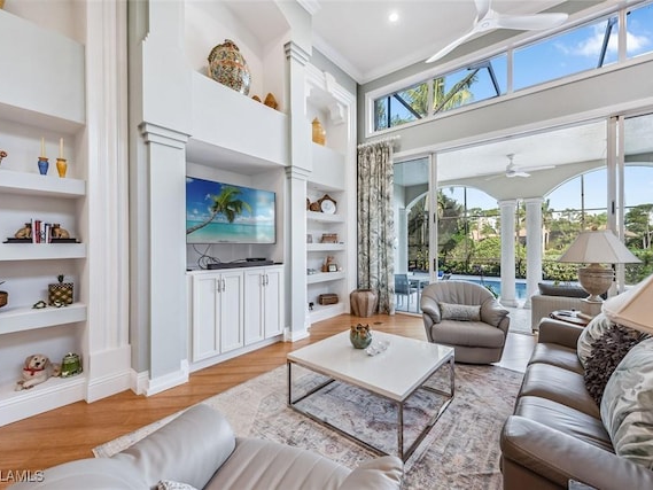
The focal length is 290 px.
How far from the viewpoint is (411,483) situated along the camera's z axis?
1.49 metres

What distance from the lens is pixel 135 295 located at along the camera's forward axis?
2452 mm

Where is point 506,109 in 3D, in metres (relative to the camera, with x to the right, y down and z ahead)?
(2.47, -1.85, 3.85)

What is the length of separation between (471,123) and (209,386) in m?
4.66

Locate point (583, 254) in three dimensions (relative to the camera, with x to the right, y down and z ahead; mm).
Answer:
(2135, 77, 2325)

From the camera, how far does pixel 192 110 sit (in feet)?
8.91

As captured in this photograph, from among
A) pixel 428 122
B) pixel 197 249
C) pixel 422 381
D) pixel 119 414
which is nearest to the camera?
pixel 422 381

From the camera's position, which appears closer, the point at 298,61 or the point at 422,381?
the point at 422,381

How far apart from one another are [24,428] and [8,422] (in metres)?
0.16

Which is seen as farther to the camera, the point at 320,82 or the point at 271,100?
the point at 320,82

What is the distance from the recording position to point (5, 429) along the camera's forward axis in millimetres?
1964

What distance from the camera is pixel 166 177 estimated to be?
258 cm

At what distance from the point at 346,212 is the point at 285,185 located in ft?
5.30

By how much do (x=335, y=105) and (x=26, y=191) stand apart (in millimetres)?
4248

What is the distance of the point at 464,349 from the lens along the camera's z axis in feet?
9.31

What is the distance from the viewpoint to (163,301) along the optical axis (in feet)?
8.32

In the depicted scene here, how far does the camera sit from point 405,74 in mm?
4815

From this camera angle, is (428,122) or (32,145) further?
(428,122)

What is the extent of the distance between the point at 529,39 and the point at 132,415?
234 inches

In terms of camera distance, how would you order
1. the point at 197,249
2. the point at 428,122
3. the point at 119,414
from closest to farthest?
the point at 119,414 → the point at 197,249 → the point at 428,122

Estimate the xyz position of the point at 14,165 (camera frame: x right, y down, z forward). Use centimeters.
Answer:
(-244, -62, 229)

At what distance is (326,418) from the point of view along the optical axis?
2.06 metres

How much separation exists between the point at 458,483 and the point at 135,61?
12.3ft
